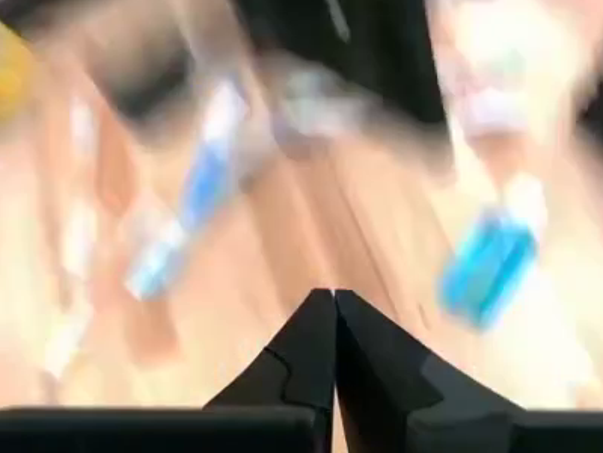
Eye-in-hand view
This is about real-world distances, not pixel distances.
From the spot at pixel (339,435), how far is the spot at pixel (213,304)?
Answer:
Around 0.133 m, point to point.
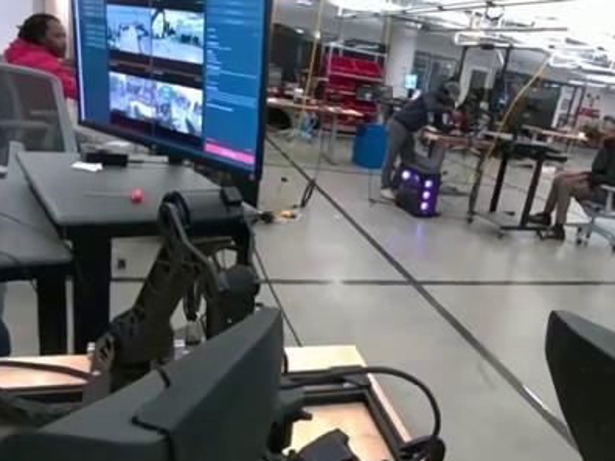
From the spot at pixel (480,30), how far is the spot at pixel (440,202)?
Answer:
Around 1.927 m, point to point.
